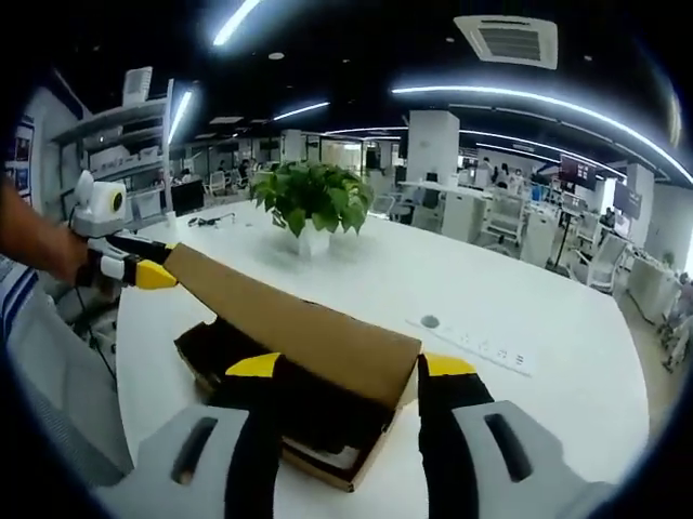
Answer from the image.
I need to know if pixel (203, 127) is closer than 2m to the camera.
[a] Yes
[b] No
[b] No
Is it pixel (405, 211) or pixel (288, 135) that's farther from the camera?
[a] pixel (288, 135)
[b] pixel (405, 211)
[a] pixel (288, 135)
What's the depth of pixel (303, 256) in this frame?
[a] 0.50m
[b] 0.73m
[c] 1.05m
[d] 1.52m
[b] 0.73m
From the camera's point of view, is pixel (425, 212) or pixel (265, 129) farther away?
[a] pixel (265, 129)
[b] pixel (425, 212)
[a] pixel (265, 129)
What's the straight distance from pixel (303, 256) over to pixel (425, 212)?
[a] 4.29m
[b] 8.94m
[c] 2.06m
[a] 4.29m
